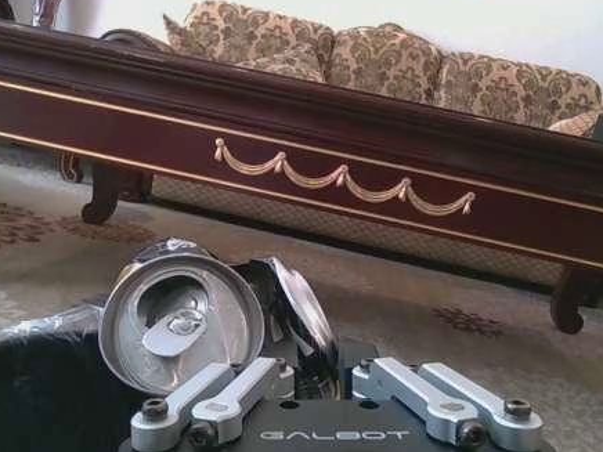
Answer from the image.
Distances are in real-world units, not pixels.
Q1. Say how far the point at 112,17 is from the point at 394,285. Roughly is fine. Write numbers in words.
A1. Two hundred twenty-six centimetres

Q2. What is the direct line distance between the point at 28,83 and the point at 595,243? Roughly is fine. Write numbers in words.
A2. One hundred two centimetres

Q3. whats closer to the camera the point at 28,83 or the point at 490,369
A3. The point at 28,83

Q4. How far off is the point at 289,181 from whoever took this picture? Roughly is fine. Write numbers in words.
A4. Ninety-four centimetres

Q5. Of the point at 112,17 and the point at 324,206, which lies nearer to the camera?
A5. The point at 324,206

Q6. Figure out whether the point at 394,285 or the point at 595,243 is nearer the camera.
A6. The point at 595,243

